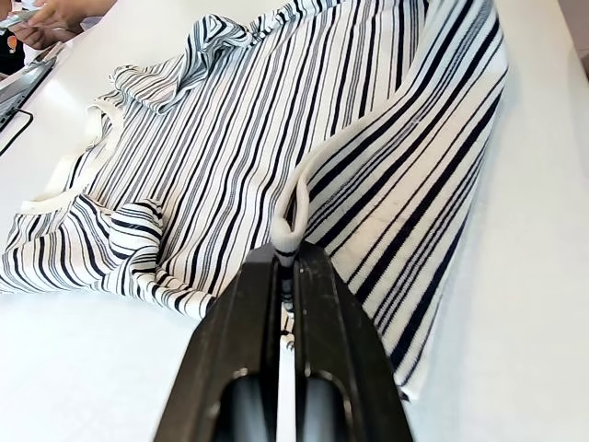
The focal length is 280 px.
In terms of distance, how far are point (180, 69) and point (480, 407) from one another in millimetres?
400

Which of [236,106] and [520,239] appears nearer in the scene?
[520,239]

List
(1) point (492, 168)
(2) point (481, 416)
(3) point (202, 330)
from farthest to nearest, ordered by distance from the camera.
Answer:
(1) point (492, 168) → (2) point (481, 416) → (3) point (202, 330)

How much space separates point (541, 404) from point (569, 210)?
0.080m

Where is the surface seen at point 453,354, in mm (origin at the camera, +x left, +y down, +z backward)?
(-60, 45, -106)

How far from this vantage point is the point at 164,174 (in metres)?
0.251

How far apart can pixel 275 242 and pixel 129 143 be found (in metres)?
0.309

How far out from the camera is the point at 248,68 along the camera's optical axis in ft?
0.895

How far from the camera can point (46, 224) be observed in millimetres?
269

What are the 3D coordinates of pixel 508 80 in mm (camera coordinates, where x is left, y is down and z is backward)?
(-117, -86, -153)

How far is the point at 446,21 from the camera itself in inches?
6.83

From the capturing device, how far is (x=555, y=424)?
0.089 m

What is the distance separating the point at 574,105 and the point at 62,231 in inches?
14.41

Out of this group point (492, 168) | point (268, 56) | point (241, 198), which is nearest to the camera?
point (492, 168)

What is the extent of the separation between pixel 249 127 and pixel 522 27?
19.3 centimetres

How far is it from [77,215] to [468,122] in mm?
308

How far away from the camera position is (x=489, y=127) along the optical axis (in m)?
0.141

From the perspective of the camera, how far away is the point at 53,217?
0.891ft

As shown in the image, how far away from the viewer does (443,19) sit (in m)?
0.174

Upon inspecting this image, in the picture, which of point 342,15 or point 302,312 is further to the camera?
point 342,15

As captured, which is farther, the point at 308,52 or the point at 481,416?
the point at 308,52

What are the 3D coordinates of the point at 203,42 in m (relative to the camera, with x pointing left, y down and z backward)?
(0.101, -0.212, -0.305)

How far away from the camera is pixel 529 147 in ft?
0.445
